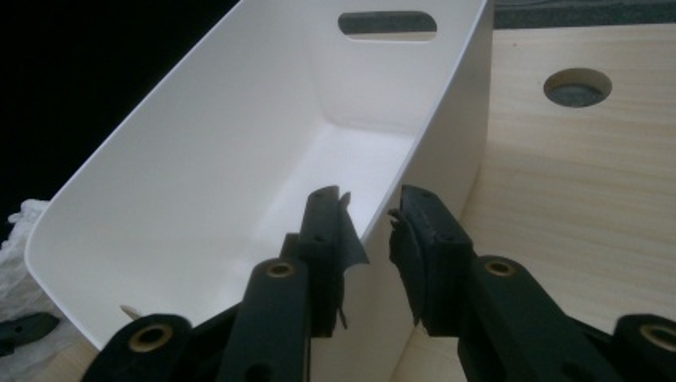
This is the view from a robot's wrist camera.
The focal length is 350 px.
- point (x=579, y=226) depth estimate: 22.9 centimetres.
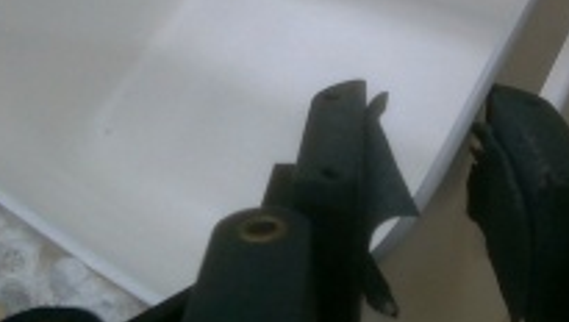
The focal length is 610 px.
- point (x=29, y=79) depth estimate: 29.7 centimetres.
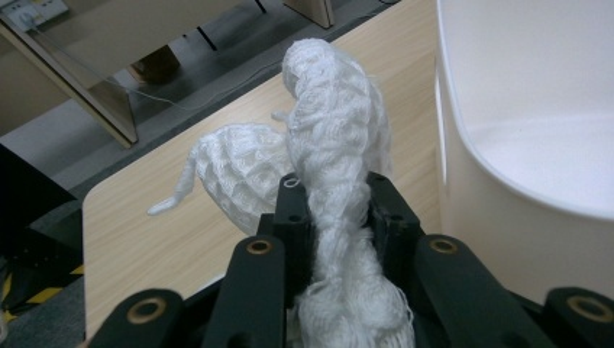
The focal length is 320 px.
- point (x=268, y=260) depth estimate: 6.6 centimetres.
